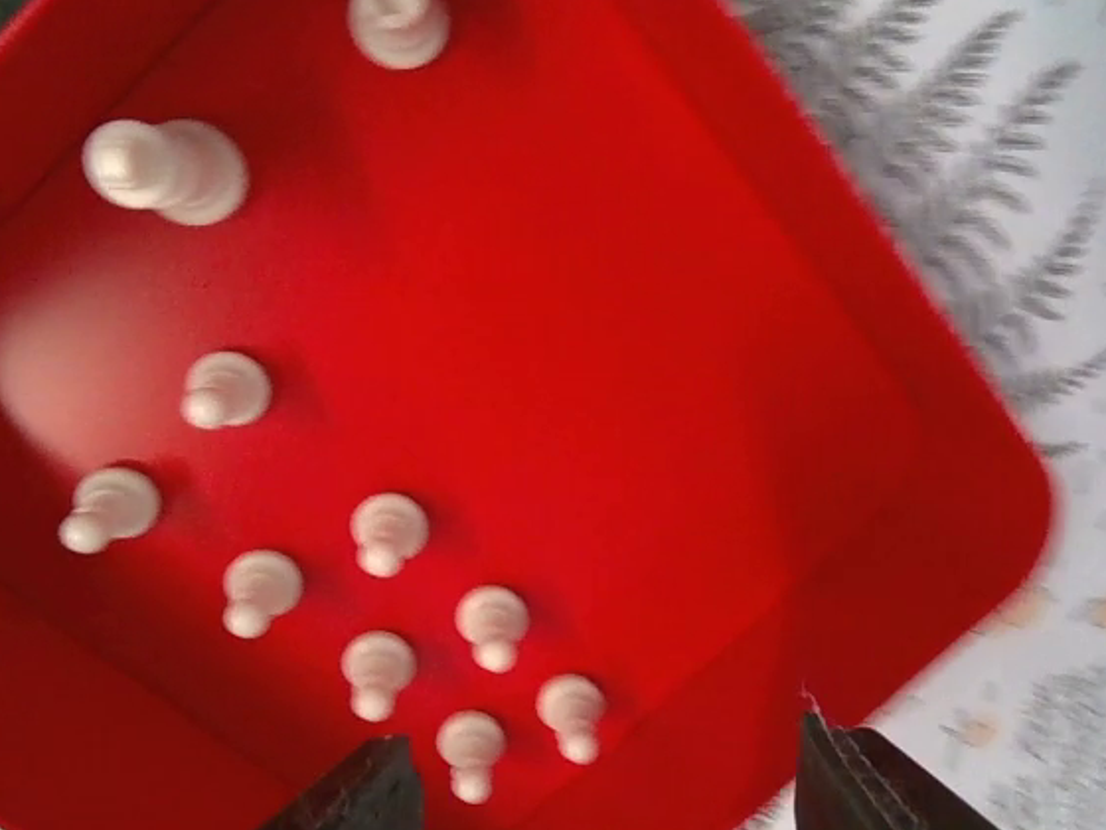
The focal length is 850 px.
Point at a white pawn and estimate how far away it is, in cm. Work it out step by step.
Position in the image: (115, 500)
Endpoints: (60, 526), (156, 488)
Size in the image = √((156 − 60)² + (526 − 488)²) = 103 px
Real size ≈ 2.1 cm
Distance from the camera = focal length × real size / size in the image = 850 × 2.1 / 103 = 17.3 cm
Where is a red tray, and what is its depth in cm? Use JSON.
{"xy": [555, 279], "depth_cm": 18.7}
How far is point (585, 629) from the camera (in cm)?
21.6
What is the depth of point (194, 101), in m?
0.163
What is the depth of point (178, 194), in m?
0.145
